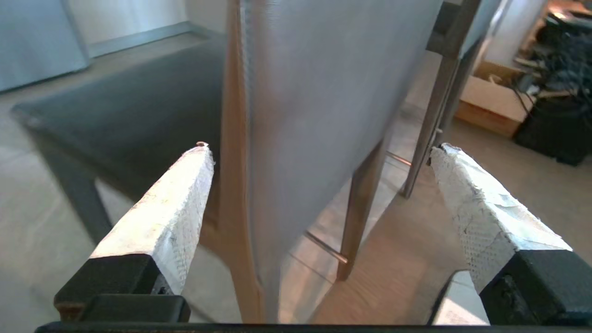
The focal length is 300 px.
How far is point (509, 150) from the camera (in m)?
1.427
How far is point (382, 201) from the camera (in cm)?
114.2
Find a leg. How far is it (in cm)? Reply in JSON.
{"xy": [366, 175], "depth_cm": 55.7}
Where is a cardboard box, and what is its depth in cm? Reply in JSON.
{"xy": [490, 107], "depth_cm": 139.1}
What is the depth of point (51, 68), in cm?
147.4
